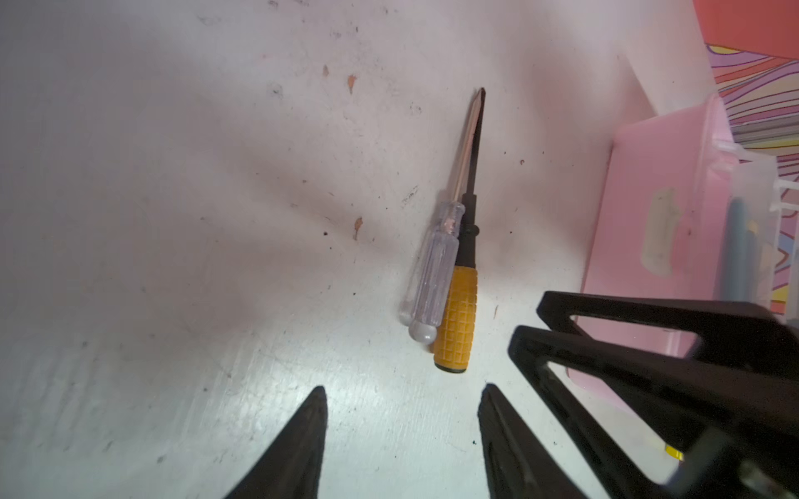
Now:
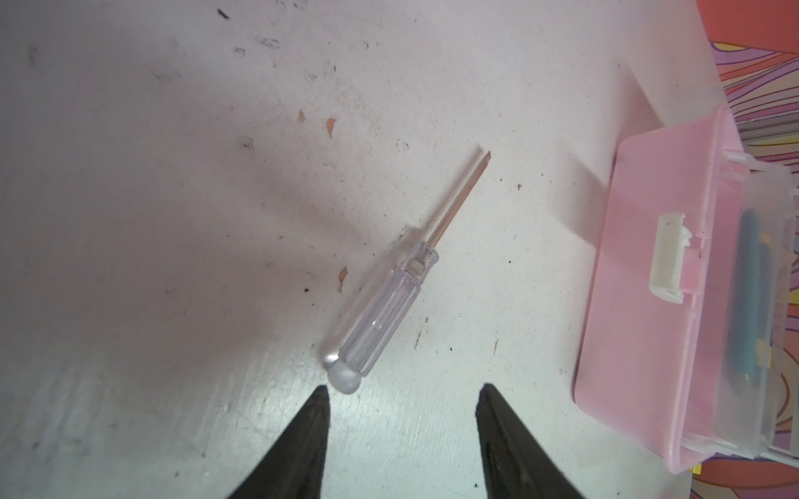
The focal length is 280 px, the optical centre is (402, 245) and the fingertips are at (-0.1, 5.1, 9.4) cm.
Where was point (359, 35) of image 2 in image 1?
[380, 3]
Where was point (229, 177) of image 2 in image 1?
[260, 119]
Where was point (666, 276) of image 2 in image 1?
[657, 247]
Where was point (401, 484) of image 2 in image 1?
[405, 430]
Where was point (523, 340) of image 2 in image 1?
[521, 309]
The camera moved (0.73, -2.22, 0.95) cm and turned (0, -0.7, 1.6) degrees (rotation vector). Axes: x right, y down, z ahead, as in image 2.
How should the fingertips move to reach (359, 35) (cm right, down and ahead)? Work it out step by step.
In image 1: (380, 3)
Lens distortion: small, but non-square pixels can throw off triangulation
Estimated depth ≈ 12.9 cm
Right of the camera ≈ -2.0 cm
Down from the camera ≈ -9.1 cm
From the fingertips = (right, down, depth) - fingertips = (-2.0, -9.1, 12.9) - (-0.1, 5.1, 9.4) = (-1.9, -14.2, 3.5) cm
Is that point where the fingertips would close? no
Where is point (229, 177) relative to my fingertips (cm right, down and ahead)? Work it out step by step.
In image 1: (260, 119)
Lens distortion: small
Corrected for the turn = (260, 119) rotated by (0, 0.7, -1.6) degrees = (261, 124)
Disparity in y = 124 - 177 = -53 px
Pixels from centre = 124 - 245 = -121 px
Depth = (focal length * move down - pixels from centre * move ahead) / disparity = (280 * (-2.22) - (-121) * 0.95) / (-53) = (-621.6 - (-114.95)) / (-53) = -506.65 / (-53) = 9.6 cm
Right of the camera = (x - centre x) * depth / focal length = (229 - 402) * 9.6 / 280 = -5.9 cm
Down from the camera = (y - centre y) * depth / focal length = (177 - 245) * 9.6 / 280 = -2.3 cm
From the fingertips = (right, down, depth) - fingertips = (-5.9, -2.3, 9.6) - (-0.1, 5.1, 9.4) = (-5.8, -7.4, 0.2) cm
Is that point where the fingertips would close? no
